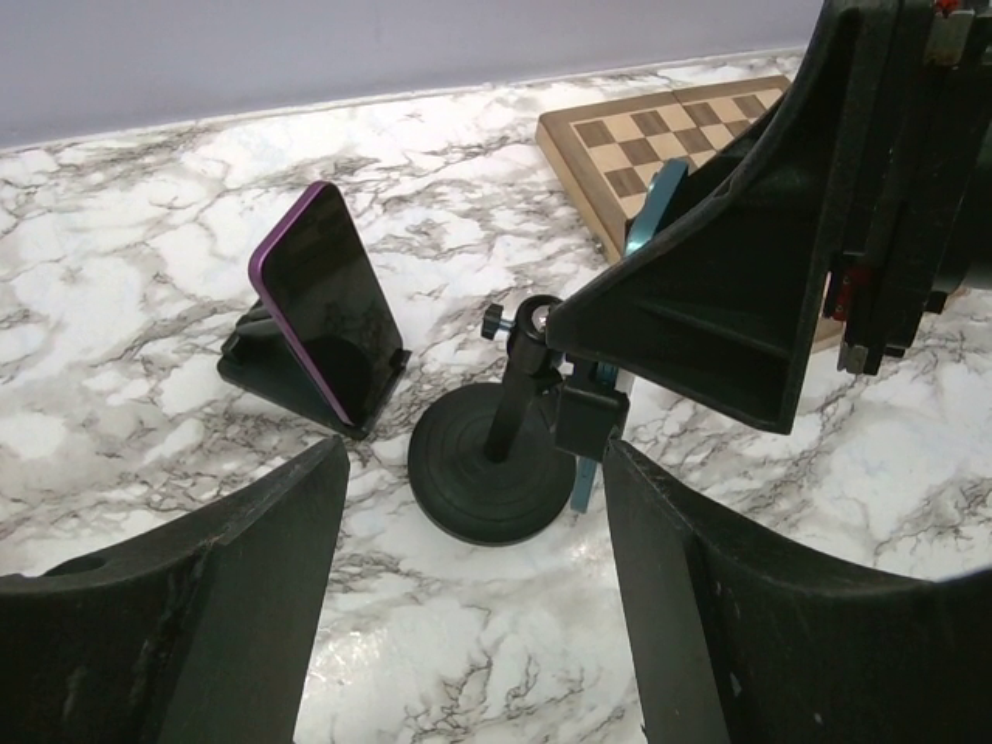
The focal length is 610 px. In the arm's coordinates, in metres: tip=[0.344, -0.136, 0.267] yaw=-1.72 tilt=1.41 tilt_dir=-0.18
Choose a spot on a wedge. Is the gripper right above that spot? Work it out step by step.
Wedge: pixel (256, 365)
Spot straight below the gripper: (430, 621)
Offset right in the picture ≈ -0.127 m
Offset up in the picture ≈ 0.158 m
Picture right, in the arm's axes = (cos(yaw), sin(yaw)) = (cos(-1.72), sin(-1.72)) = (-0.149, -0.989)
Picture up, in the arm's axes = (-sin(yaw), cos(yaw)) = (0.989, -0.149)
Move = offset right * picture right + offset up * picture up = -0.127 * (-0.149, -0.989) + 0.158 * (0.989, -0.149) = (0.175, 0.102) m
Target = tip + move = (0.344, -0.136) + (0.175, 0.102) = (0.519, -0.034) m
Length of the move = sqrt(0.175^2 + 0.102^2) = 0.203 m
Lined up (within 0.02 m)? 0.203 >= 0.02, so no
